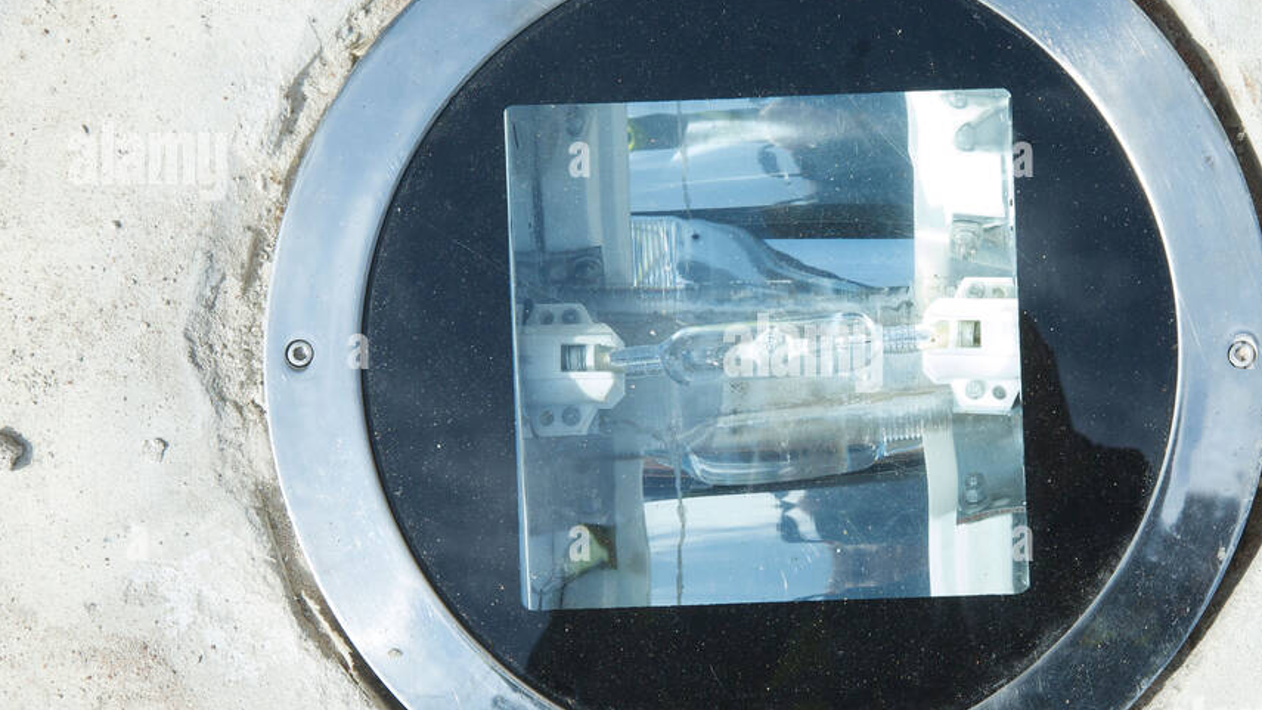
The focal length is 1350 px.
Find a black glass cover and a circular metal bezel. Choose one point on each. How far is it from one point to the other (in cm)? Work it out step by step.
Black glass cover: at (802, 639), depth ≈ 38.2 cm
Circular metal bezel: at (1070, 663), depth ≈ 37.9 cm
Difference across the image ≈ 7.5 cm
Depth difference = 38.2 - 37.9 = 0.3 cm
Distance = √(difference across the image² + depth difference²) = √(7.5² + 0.3²) = 7.5 cm
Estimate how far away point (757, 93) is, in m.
0.379
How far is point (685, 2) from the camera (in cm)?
38.0
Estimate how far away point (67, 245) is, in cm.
38.0
